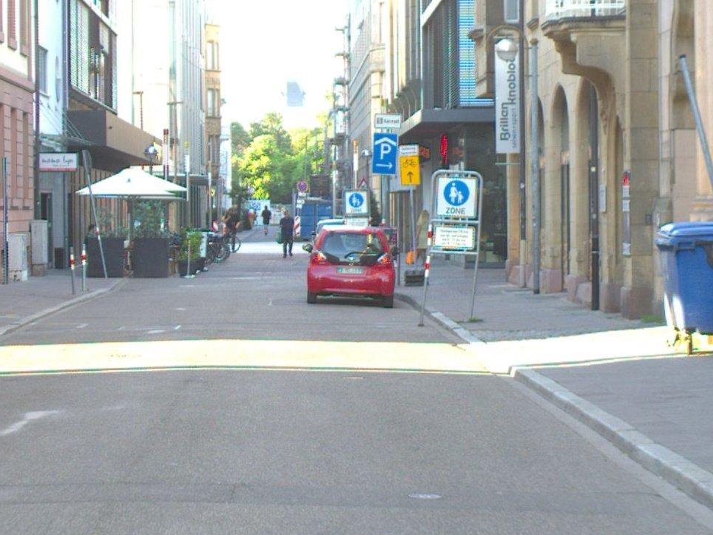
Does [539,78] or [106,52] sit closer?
[539,78]

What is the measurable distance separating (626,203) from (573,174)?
7986mm

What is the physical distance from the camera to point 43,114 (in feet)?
201

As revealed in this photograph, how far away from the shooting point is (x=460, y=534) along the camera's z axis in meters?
12.7

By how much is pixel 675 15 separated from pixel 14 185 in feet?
78.5

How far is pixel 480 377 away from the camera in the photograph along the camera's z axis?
84.0ft

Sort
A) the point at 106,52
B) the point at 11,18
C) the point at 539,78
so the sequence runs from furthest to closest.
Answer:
the point at 106,52, the point at 11,18, the point at 539,78

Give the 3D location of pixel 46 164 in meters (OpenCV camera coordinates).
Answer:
(-7.82, -2.58, 63.51)

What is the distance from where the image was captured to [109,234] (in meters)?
63.0

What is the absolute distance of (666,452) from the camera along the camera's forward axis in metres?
16.9

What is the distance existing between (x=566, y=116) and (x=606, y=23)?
10969mm

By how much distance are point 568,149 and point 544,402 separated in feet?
91.4

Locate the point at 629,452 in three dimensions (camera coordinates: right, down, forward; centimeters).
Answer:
(191, 129, 1772)

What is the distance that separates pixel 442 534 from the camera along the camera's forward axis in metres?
12.6

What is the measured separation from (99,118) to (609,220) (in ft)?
113

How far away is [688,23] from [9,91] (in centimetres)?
2351

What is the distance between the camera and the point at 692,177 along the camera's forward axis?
34.3 m

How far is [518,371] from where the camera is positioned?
89.6ft

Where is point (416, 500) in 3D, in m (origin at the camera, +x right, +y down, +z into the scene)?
(0.34, 1.30, 14.19)

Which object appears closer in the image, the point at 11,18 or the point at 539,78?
the point at 539,78

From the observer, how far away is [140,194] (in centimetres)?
7005

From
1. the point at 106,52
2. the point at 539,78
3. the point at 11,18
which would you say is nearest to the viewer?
the point at 539,78
